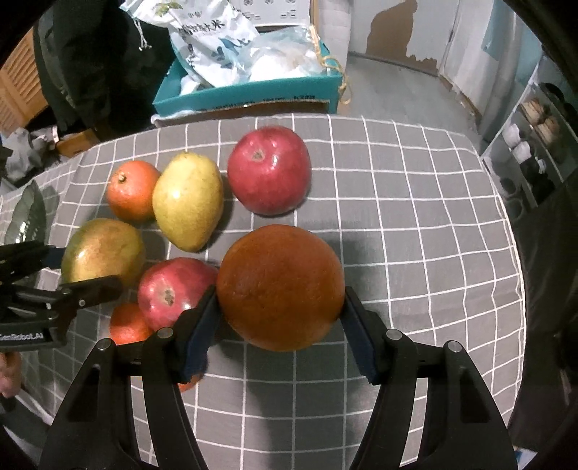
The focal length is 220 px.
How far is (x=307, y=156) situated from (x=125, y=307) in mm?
191

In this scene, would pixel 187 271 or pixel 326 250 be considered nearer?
pixel 326 250

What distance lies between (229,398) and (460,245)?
0.251m

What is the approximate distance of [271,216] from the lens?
0.203 meters

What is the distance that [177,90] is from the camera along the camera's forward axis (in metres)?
0.386

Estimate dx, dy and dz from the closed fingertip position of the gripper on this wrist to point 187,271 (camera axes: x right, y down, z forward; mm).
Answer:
(-61, -12, 6)

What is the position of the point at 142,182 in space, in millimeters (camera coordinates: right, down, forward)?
(-124, -47, 171)

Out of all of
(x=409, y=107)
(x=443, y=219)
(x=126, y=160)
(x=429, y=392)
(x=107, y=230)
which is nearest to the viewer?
(x=429, y=392)

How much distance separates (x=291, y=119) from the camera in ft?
0.722

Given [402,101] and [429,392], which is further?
[402,101]

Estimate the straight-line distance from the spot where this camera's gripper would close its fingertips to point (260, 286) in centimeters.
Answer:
4.4

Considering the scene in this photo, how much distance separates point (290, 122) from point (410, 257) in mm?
182

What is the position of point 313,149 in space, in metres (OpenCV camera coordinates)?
(0.035, -0.087, 0.217)

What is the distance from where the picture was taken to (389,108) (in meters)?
0.801

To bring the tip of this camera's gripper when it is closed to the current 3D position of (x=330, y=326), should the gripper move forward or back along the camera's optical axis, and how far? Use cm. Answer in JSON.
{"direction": "back", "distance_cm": 3.2}

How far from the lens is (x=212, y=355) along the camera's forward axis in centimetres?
15.8

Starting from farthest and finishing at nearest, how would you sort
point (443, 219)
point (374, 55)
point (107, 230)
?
1. point (374, 55)
2. point (443, 219)
3. point (107, 230)

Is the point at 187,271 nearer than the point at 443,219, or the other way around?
the point at 187,271

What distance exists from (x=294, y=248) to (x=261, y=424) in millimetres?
148

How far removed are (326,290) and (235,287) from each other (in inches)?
1.53

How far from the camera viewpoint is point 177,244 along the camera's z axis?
0.170 metres

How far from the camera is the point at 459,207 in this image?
0.180m

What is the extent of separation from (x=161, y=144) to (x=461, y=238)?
13.64 inches

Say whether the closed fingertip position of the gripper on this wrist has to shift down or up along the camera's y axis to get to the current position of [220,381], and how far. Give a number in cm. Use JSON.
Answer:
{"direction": "down", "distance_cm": 8.3}

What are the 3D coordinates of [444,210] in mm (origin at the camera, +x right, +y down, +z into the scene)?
(172, -24, 185)

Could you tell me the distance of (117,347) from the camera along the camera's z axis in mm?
62

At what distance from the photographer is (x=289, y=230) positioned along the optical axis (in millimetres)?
105
